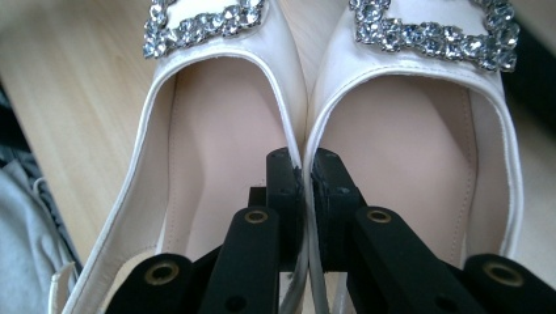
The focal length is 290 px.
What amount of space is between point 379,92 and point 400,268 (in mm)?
138

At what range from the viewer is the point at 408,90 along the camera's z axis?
0.169m

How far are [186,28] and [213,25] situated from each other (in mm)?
12

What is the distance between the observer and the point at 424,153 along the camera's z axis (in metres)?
0.168

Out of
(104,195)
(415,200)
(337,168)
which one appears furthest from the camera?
(104,195)

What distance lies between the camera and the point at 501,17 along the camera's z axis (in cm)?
10.8

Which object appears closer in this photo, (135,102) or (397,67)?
(397,67)

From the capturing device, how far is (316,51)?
224mm

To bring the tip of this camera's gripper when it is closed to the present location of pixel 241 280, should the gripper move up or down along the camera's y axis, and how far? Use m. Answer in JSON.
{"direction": "down", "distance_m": 0.016}

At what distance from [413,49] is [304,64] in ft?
0.411

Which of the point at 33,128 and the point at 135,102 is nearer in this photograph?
the point at 135,102

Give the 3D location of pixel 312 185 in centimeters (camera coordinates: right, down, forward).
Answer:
(1.2, 0.9, 9.5)

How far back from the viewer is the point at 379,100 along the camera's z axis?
0.565ft

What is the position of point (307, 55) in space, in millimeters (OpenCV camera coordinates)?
(24, -80, 225)

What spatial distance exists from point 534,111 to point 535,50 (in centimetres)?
3.9

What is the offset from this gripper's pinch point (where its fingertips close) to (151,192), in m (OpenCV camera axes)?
(-0.080, 0.014, 0.047)

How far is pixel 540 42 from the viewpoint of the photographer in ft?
0.587

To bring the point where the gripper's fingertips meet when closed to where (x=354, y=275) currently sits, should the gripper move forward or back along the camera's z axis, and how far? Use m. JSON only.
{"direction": "back", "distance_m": 0.041}

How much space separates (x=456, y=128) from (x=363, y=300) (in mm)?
138

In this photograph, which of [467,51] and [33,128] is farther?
[33,128]

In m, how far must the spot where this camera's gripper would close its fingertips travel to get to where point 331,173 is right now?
0.025

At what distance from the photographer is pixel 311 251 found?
8.5 centimetres

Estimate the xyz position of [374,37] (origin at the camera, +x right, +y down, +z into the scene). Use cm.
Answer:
(3.8, -4.6, 11.0)

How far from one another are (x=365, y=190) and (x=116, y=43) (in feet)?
0.861

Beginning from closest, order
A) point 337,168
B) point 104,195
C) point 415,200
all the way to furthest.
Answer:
point 337,168 < point 415,200 < point 104,195

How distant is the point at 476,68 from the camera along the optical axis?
109 millimetres

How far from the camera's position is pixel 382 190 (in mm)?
174
